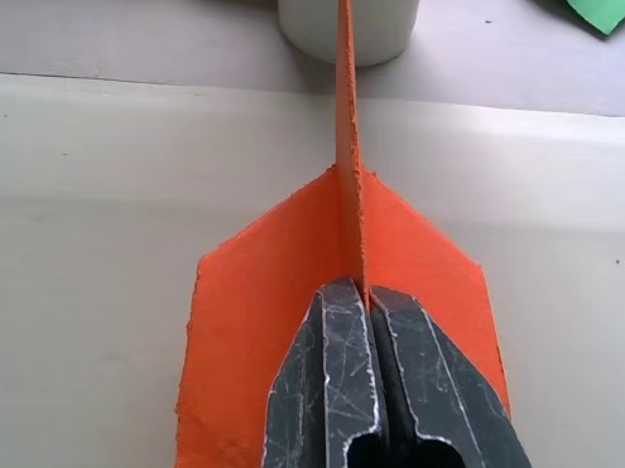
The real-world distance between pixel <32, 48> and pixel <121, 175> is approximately eight centimetres.
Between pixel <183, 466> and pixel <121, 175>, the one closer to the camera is pixel <183, 466>.
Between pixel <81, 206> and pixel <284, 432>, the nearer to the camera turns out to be pixel <284, 432>.
